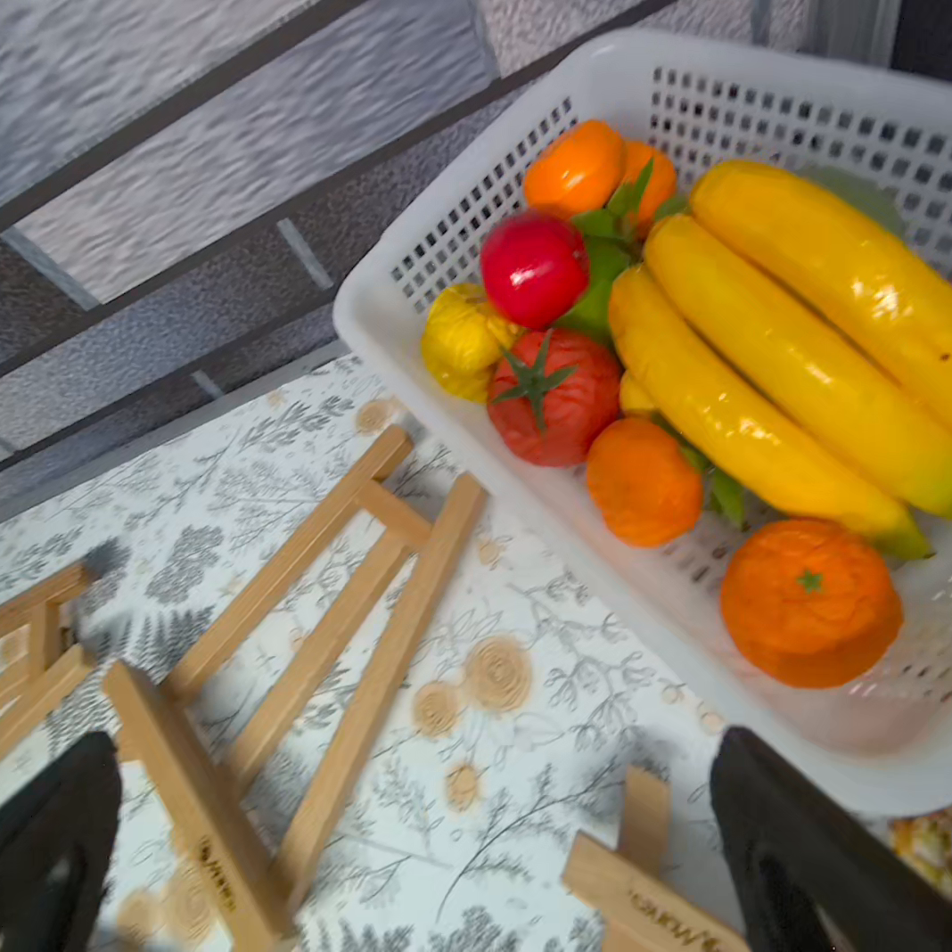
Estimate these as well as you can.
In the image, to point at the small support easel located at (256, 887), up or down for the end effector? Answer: down
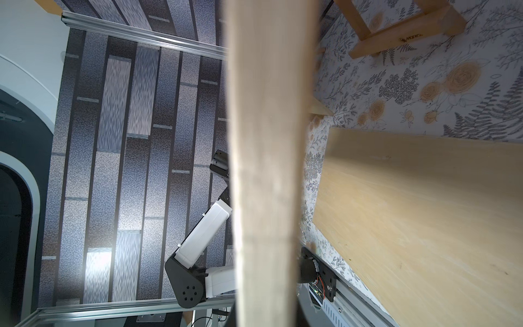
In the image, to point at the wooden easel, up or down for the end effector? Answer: up
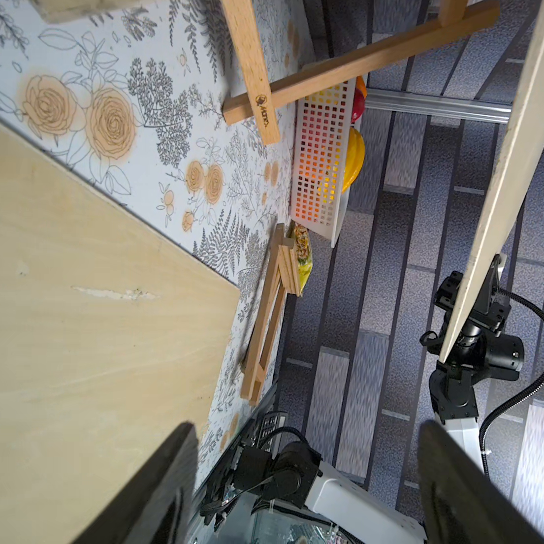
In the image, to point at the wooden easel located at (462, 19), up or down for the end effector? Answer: up
